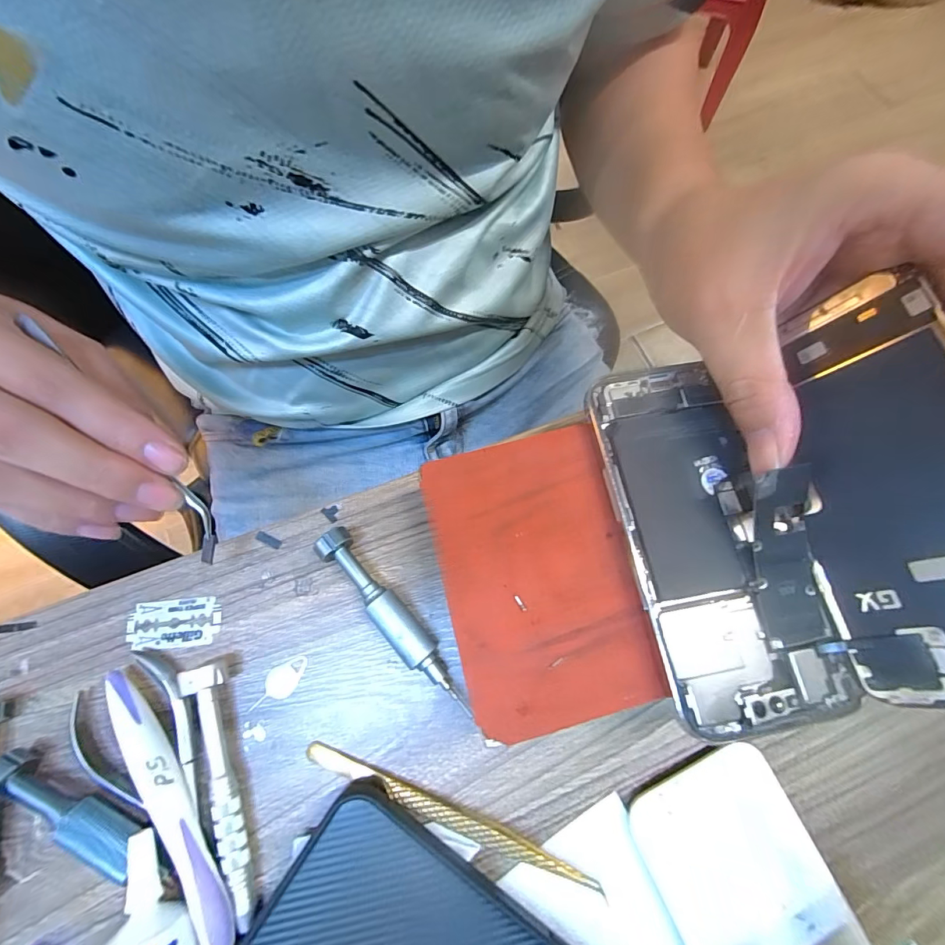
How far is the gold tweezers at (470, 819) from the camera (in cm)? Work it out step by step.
Opposite edges: (306, 751), (601, 887)
True span parallel to the image plane ≈ 13.6 cm
Span in pixels = √((601 - 306)² + (887 - 751)²) = 325 px
Focal length ≈ 430 px
Depth = focal length · true span / span in pixels = 430 · 13.6 / 325 = 18.0 cm
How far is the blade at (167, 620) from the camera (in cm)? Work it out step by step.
Opposite edges: (126, 629), (221, 621)
True span parallel to the image plane ≈ 4.5 cm
Span in pixels = √((221 - 126)² + (629 - 621)²) = 95 px
Depth = focal length · true span / span in pixels = 430 · 4.5 / 95 = 20.4 cm
